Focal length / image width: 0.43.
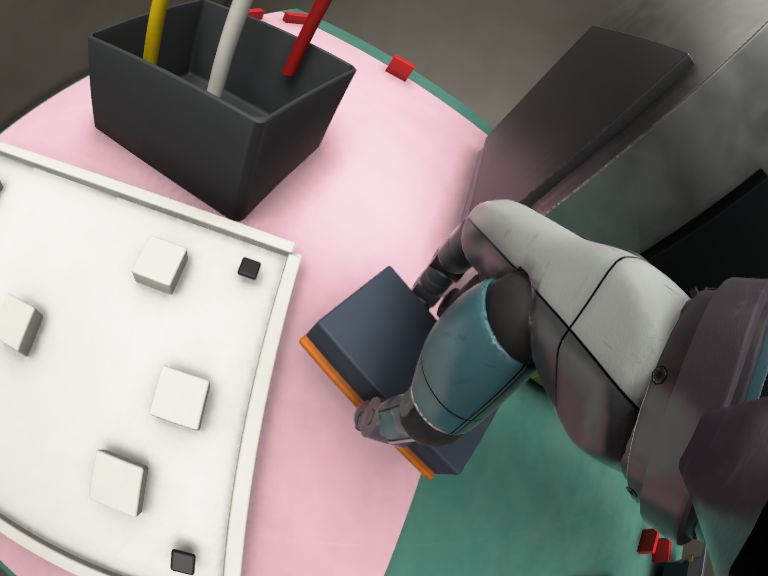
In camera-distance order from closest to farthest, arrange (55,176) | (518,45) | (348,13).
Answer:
1. (55,176)
2. (518,45)
3. (348,13)

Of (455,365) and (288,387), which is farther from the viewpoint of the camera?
(288,387)

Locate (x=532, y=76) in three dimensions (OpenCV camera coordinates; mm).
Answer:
(894, -1274, 1541)

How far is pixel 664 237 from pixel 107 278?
452 millimetres

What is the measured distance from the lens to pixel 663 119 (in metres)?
0.142

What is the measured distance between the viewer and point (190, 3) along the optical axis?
0.762 ft

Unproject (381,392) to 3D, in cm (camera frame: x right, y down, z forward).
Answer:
(-0.1, 5.9, 17.9)

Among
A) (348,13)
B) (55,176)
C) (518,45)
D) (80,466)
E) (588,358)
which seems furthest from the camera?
(348,13)

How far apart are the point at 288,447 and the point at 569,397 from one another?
0.685 ft

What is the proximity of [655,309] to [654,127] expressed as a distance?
0.635ft

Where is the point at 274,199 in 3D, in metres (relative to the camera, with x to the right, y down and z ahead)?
(-0.111, -0.089, 0.310)

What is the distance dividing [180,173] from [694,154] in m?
0.424

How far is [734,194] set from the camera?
0.456 feet

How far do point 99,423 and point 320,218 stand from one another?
0.896 feet

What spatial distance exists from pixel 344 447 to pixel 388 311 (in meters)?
0.120

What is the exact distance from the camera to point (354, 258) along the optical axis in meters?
0.324

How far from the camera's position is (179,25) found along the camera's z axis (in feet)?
0.810

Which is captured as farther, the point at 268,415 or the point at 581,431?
the point at 268,415

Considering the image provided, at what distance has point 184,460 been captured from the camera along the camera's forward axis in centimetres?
16.9

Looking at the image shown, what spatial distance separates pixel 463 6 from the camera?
1.356 m

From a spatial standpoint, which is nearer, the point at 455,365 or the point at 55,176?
the point at 455,365

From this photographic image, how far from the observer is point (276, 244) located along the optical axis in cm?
26.7

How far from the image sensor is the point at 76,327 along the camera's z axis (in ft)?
0.535
